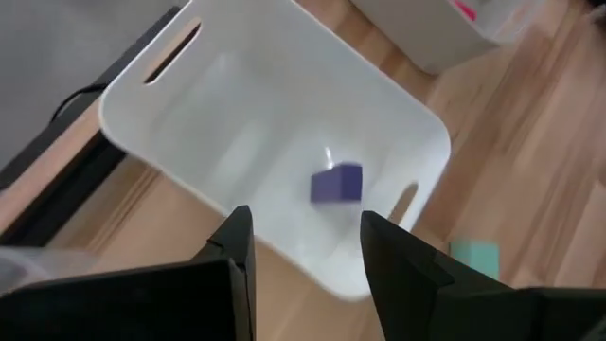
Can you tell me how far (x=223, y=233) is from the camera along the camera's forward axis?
0.078m

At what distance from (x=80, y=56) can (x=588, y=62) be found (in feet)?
4.333

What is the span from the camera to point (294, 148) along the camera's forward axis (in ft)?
0.886

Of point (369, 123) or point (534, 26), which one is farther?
point (534, 26)

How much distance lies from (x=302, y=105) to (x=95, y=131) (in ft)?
0.545

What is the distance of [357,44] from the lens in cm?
30.2

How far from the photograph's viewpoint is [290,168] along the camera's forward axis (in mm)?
267

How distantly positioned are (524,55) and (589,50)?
0.341 ft

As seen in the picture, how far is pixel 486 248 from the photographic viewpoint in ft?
0.891

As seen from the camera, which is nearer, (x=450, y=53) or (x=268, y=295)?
(x=268, y=295)

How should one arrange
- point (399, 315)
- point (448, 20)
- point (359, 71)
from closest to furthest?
point (399, 315) → point (359, 71) → point (448, 20)

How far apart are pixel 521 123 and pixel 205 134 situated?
335mm

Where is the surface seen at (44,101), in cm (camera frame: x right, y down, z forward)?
(-85.0, -23.3, 99.1)

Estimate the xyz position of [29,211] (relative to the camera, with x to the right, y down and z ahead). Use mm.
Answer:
(-186, 26, 205)

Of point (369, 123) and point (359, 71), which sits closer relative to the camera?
point (359, 71)

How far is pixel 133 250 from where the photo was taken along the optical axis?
0.232 m

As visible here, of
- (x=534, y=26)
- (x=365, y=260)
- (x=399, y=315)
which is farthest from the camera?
(x=534, y=26)

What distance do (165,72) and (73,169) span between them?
9.6 centimetres

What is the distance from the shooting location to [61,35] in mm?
1026

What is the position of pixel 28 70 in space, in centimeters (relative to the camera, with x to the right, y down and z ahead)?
(-90.1, -33.5, 99.0)

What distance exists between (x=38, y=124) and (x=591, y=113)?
4.449 ft

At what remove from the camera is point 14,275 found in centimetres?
20.1

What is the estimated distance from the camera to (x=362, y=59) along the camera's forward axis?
0.683ft
